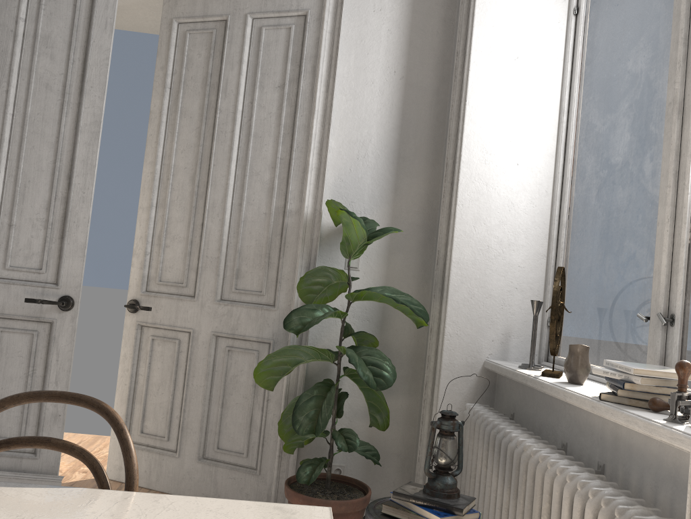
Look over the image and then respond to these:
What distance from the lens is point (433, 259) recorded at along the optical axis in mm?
3163

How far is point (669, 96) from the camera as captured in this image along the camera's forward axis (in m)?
1.99

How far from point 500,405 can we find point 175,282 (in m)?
1.87

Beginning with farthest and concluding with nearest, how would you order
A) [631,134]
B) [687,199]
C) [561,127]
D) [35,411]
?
[35,411] > [561,127] > [631,134] > [687,199]

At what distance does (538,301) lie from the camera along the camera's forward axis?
2.50 metres

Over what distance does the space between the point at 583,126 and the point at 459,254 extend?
2.61ft

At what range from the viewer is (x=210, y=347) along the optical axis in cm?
324

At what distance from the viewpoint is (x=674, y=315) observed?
6.15 ft

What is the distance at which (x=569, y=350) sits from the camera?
6.91ft

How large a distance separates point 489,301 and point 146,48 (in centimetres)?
4150

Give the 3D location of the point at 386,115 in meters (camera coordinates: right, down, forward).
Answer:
(0.22, -0.79, 3.18)

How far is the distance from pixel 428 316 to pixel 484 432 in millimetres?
588

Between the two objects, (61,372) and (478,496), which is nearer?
(478,496)

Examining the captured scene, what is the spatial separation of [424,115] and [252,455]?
201 cm

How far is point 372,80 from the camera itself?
3184mm

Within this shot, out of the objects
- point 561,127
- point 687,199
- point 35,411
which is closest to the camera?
point 687,199

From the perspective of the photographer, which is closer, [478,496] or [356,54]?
[478,496]

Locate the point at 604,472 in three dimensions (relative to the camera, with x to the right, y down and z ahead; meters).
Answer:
(0.77, 0.62, 1.78)

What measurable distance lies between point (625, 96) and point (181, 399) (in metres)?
2.63

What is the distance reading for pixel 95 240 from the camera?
4210 centimetres

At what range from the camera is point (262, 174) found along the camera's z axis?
3.25 meters

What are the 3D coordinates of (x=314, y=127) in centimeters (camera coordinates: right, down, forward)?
(-16, -72, 314)
